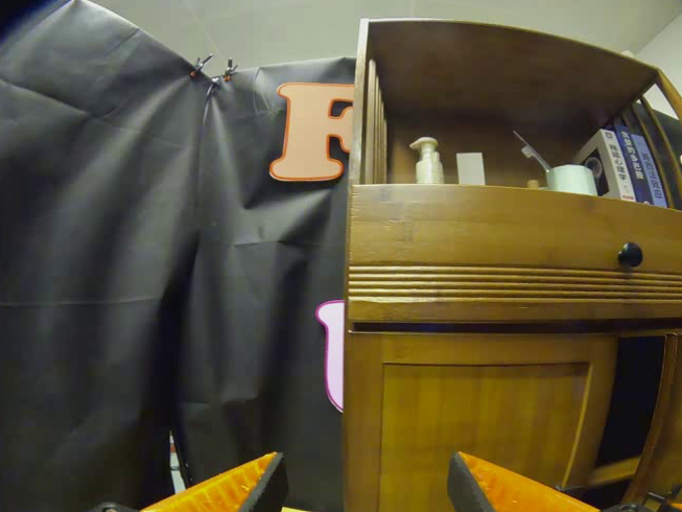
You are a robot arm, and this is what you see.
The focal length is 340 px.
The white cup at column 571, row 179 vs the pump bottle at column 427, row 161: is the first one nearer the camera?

Yes.

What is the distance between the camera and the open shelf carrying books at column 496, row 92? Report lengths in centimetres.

56.6 centimetres.

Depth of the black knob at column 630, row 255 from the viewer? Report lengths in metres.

0.214 metres.

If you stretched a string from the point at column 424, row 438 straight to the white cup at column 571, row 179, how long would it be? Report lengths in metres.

0.434 metres.

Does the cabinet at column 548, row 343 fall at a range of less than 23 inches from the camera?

Yes.

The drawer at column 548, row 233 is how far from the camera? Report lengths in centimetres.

25.2 centimetres.

